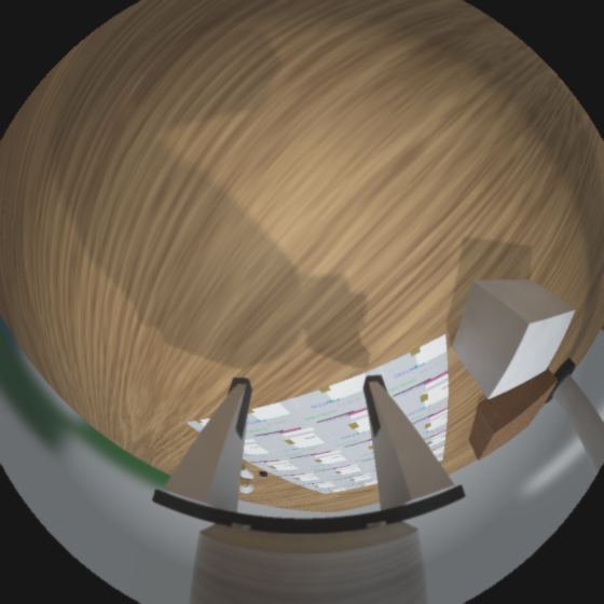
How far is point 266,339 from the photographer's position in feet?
0.33

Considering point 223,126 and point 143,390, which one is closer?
point 223,126

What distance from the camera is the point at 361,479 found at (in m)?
0.22

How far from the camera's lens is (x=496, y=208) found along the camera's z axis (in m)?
0.07

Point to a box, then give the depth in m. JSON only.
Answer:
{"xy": [506, 411], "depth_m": 0.114}

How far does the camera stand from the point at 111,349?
0.11m

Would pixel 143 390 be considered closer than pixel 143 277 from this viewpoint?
No

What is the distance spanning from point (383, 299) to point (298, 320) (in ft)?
0.13

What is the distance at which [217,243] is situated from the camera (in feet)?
0.26

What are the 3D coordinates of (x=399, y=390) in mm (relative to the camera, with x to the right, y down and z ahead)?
(64, 59, 122)

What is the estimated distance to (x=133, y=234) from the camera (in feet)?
0.25

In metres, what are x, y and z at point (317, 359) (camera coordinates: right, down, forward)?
(0.008, 0.030, 0.108)

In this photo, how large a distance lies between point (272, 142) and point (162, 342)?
11.7cm

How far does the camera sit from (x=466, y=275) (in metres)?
0.09

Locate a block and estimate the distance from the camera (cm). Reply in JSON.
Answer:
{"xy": [509, 332], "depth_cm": 5.9}

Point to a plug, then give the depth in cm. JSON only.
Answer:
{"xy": [246, 472], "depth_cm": 18.8}

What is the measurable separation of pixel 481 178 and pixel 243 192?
0.11 m

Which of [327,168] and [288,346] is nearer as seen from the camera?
[327,168]

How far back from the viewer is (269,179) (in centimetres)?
6.9

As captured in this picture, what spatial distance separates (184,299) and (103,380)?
0.546ft
